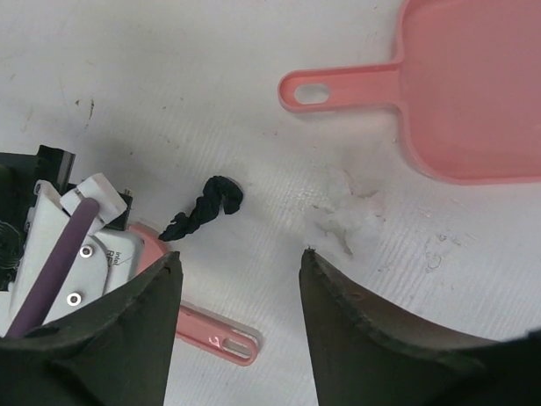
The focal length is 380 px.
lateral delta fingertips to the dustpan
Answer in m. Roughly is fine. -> 0.17 metres right
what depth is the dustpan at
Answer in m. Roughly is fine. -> 0.26 metres
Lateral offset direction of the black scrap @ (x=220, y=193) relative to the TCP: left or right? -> Left
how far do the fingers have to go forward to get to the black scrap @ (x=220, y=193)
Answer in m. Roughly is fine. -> 0.12 metres
